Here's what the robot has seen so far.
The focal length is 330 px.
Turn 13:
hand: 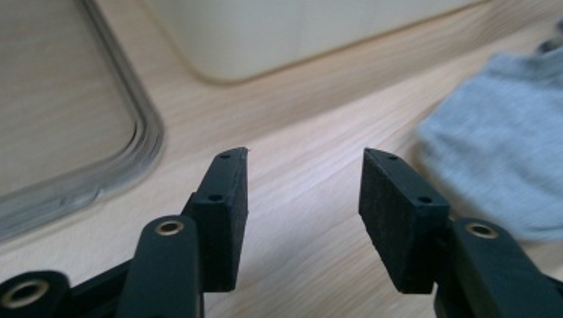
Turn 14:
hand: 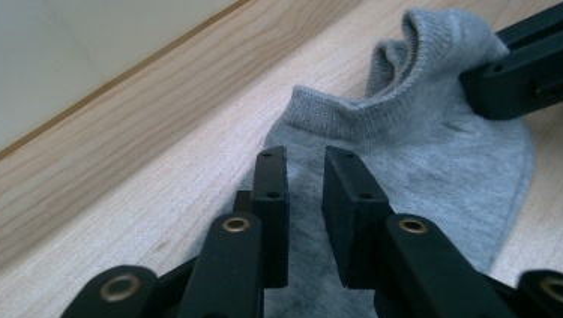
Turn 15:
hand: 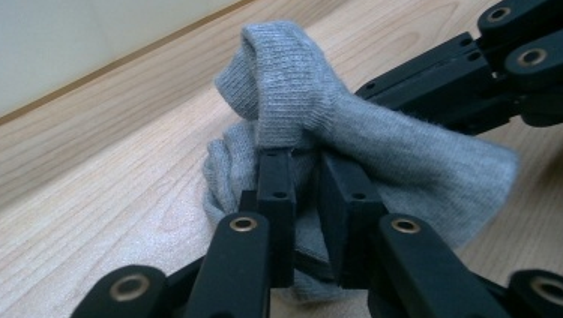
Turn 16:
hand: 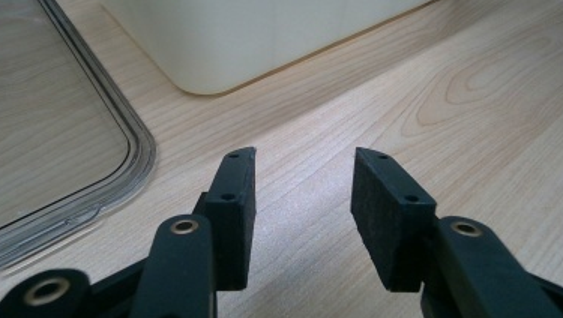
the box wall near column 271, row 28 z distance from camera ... 180 mm
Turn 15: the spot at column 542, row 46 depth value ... 73 mm
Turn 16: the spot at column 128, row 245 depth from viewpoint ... 131 mm
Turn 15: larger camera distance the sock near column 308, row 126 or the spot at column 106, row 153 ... the spot at column 106, row 153
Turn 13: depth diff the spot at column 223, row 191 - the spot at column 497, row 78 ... -107 mm
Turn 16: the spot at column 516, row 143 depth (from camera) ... 176 mm
